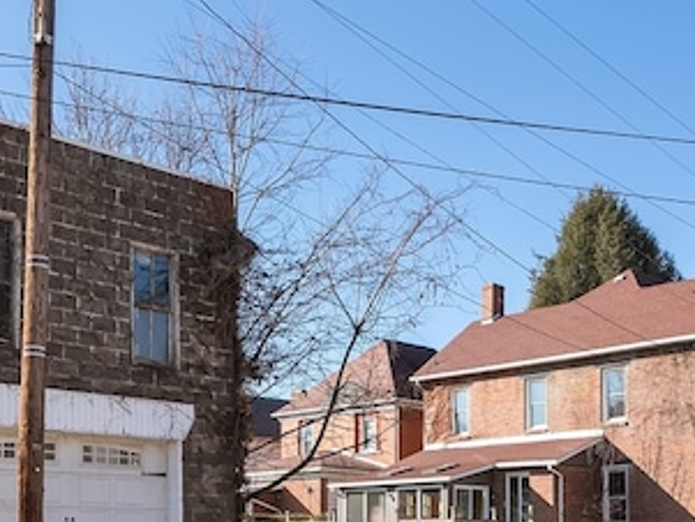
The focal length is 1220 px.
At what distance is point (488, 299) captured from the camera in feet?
156

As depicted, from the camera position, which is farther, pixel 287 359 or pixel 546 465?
pixel 546 465

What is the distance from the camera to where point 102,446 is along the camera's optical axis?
16028 millimetres

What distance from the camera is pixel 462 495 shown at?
39988 millimetres

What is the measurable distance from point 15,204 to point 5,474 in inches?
135

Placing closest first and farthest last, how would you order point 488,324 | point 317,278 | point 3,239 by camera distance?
point 3,239 → point 317,278 → point 488,324

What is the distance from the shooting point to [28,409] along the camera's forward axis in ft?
38.3

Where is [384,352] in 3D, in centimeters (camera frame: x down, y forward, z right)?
(381, 5111, 152)

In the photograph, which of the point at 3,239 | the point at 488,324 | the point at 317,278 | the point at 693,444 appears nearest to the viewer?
the point at 3,239

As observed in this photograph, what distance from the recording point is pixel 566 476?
126ft

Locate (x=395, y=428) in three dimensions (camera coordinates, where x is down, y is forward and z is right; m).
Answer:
(6.54, 47.76, 1.87)

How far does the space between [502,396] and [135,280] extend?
91.0 ft

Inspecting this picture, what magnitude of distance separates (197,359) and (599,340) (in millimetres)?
25143

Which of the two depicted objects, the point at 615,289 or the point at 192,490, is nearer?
the point at 192,490

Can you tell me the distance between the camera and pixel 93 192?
16339 mm

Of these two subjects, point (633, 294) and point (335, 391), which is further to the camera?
point (633, 294)

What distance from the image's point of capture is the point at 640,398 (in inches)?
1536

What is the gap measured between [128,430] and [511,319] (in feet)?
102

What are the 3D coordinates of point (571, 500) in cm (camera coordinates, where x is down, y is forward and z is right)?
(747, 3863, 696)

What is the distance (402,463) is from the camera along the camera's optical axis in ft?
145

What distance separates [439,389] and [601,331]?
6.87m

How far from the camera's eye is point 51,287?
50.8 feet

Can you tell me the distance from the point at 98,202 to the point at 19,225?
4.34 feet
